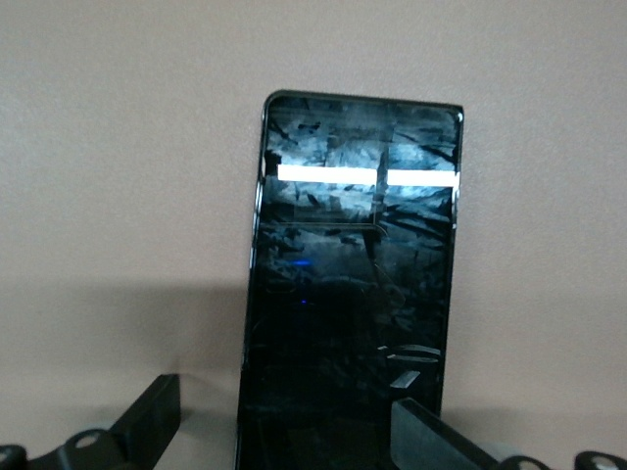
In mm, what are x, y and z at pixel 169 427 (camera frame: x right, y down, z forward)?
(-54, 70, 139)

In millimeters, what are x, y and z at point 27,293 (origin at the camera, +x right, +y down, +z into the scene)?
(-106, 20, 138)

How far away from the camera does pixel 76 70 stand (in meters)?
0.14

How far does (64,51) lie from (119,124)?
33 millimetres

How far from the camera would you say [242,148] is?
0.14 m

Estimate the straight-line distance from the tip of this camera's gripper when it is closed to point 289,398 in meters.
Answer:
0.04

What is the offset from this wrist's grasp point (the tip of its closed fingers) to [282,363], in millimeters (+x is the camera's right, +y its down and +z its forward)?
(-1, -20, -35)

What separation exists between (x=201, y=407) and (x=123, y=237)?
0.225 feet

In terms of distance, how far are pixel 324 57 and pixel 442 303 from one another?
0.321ft

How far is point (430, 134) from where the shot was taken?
0.13m

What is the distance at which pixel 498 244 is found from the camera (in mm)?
140

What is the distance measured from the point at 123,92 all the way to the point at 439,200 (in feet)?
0.39

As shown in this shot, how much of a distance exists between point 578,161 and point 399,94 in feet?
0.23

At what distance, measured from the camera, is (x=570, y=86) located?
0.458ft

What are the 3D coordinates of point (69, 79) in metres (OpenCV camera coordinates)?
(-0.090, -0.058, 0.137)

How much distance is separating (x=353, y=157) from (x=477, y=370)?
0.297ft

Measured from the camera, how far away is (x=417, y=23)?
13.9 cm

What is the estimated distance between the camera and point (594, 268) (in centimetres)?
14.0

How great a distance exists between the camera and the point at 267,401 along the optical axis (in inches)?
5.10

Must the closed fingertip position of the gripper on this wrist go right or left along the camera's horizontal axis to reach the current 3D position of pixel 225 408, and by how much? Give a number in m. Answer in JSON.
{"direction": "left", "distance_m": 0.023}

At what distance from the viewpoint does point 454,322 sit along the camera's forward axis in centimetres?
14.0
